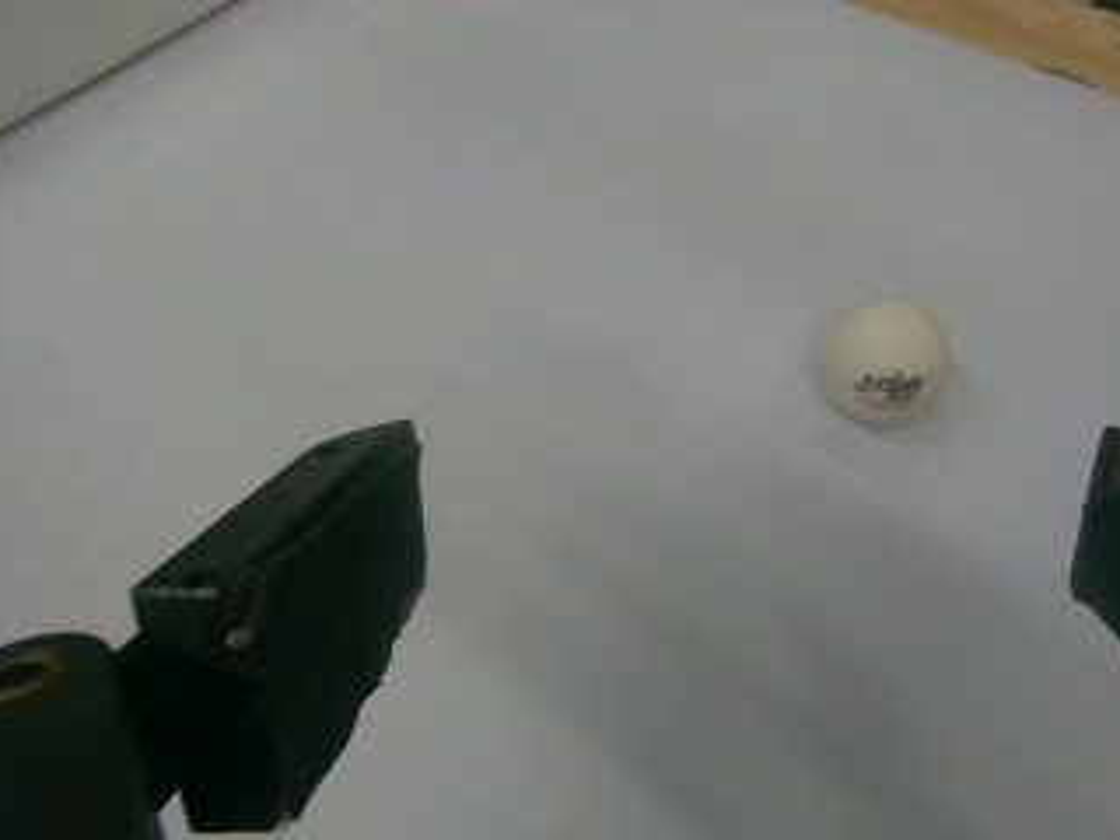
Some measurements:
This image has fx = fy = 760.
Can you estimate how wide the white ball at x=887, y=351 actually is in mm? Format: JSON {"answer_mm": 37}
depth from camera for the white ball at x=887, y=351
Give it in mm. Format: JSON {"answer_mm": 223}
